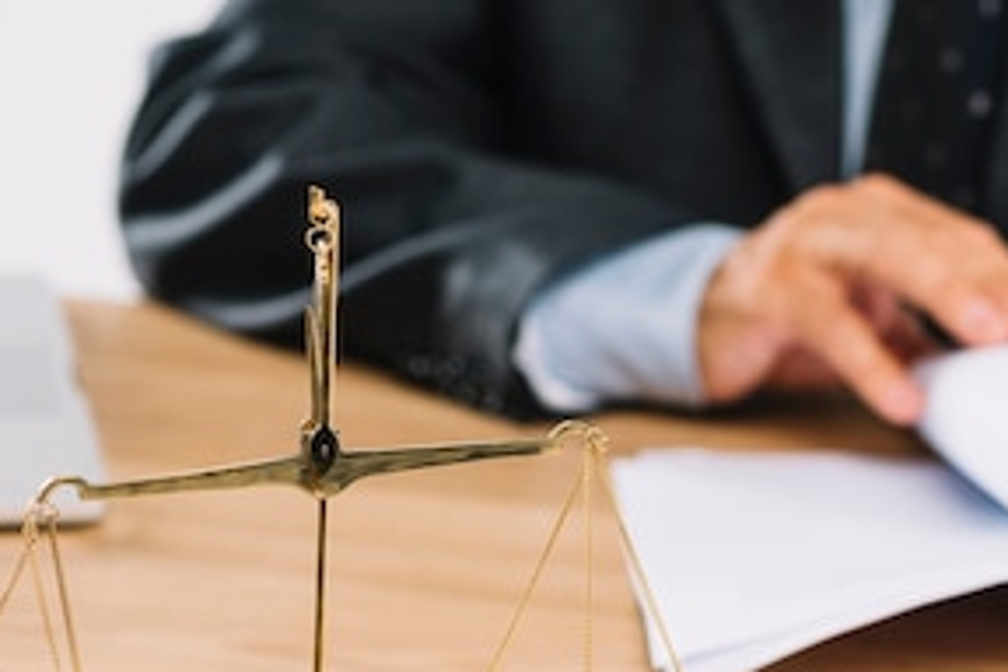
Operator: Tell me the distance from the viewpoint to the shirt cuff at (624,323).
Robot: About 2.1 meters.
Operator: Tell me the distance from the viewpoint to pixel (540,264).
Robot: About 2.2 meters.
Operator: Tell me the distance from the viewpoint to pixel (208,663).
Robot: About 1.8 meters.
